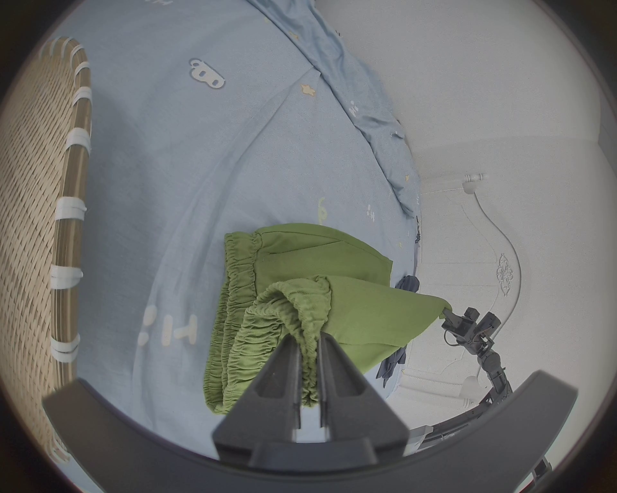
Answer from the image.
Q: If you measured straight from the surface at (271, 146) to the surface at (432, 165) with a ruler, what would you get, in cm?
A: 158.9
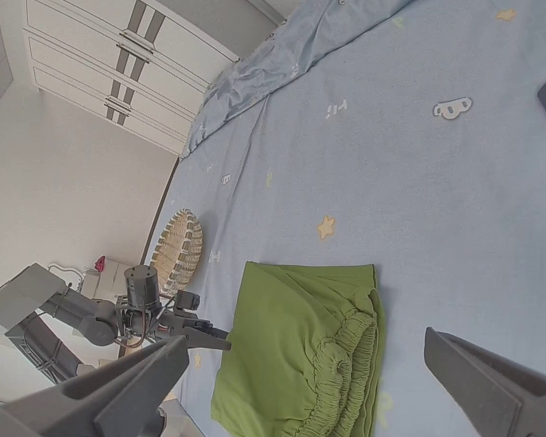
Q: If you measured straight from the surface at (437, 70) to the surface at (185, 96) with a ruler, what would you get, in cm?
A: 175.6
